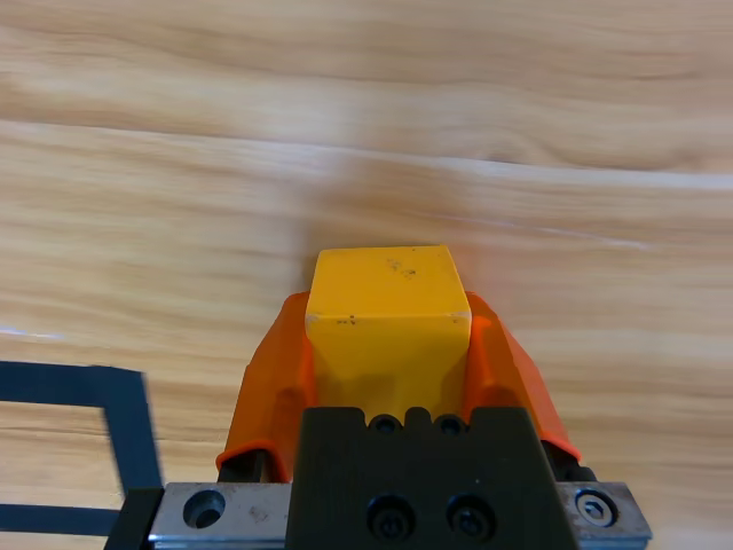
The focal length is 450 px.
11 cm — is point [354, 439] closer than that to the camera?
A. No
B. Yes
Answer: B
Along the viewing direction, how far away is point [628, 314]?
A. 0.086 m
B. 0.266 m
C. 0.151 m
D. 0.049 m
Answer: C
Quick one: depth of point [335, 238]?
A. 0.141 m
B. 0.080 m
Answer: A
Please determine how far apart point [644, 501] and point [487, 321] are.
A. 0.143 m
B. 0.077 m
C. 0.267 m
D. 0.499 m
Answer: A
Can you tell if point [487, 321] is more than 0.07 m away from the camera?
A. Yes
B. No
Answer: A
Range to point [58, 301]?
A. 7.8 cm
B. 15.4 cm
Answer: B
